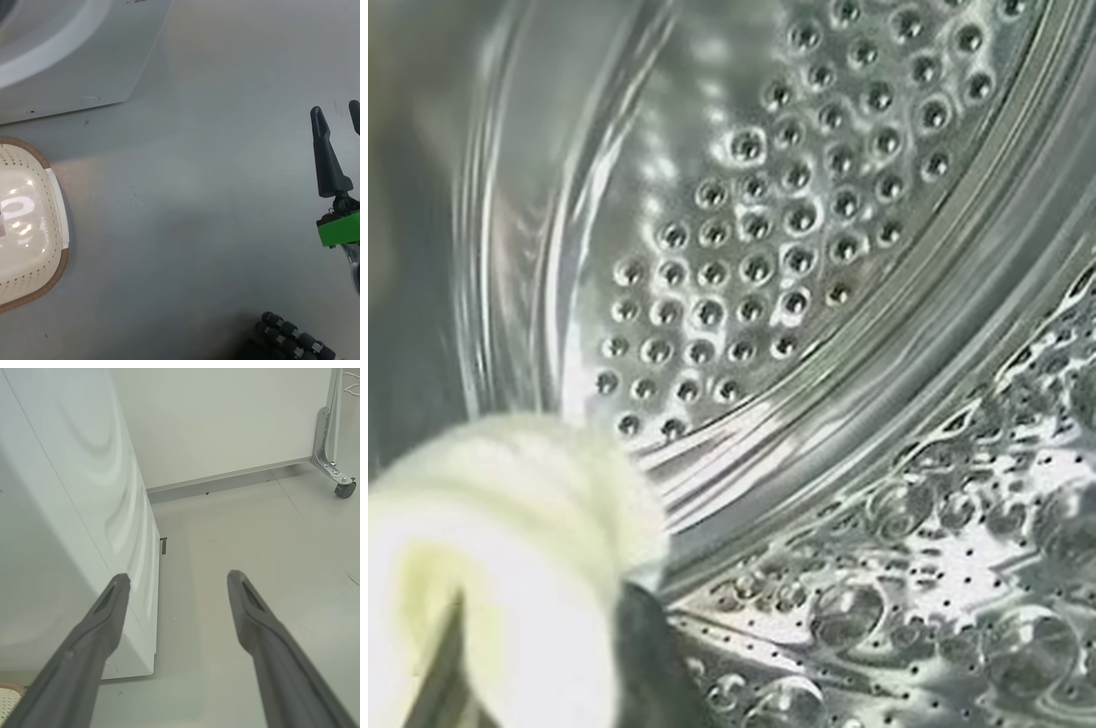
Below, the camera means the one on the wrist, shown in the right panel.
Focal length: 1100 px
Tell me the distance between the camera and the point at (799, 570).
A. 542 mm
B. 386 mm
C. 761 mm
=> B
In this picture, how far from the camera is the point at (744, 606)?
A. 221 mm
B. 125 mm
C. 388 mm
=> C
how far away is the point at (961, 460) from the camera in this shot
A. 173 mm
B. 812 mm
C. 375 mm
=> C
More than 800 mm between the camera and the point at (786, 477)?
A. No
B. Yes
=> A
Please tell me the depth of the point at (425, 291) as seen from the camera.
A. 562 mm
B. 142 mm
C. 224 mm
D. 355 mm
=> D
